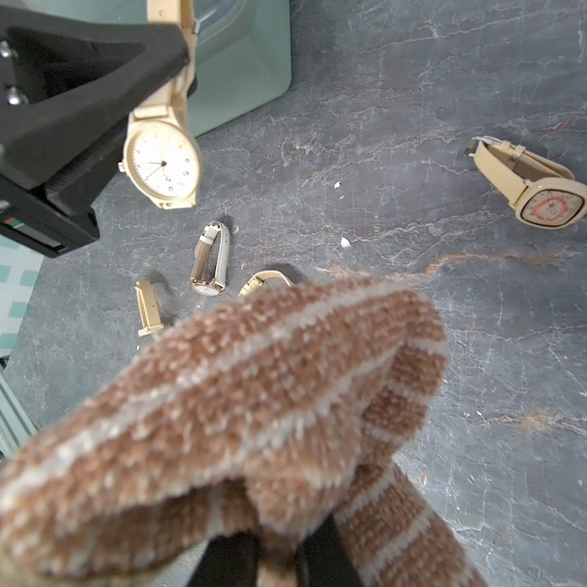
Which of the fuzzy brown striped cloth @ (x=256, y=469) and the watch @ (x=550, y=200) is at the greater distance from the camera?

watch

What would you say the width of the watch @ (x=550, y=200) is (cm)?

3.6

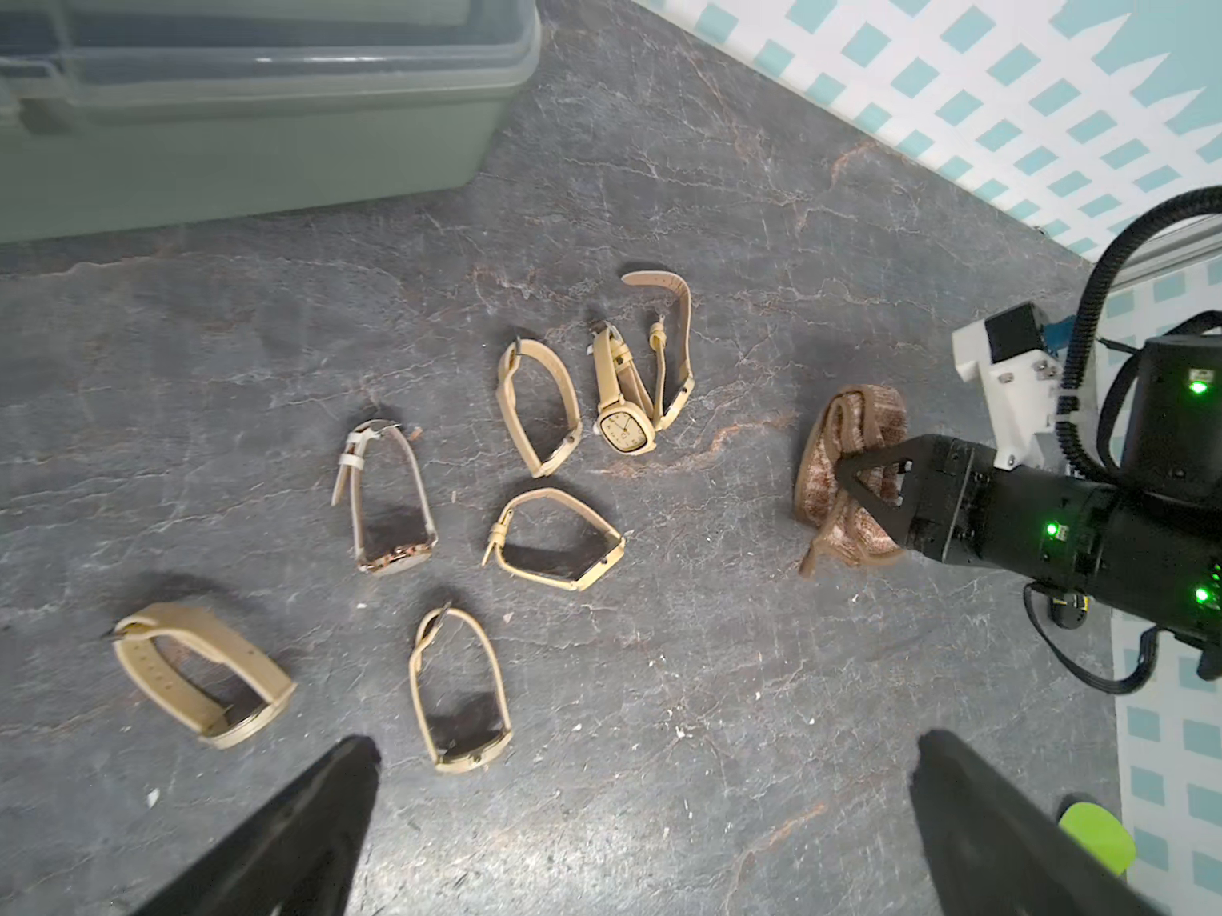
What would you say the width of the beige strap @ (x=186, y=625) is (cm)?

4.6

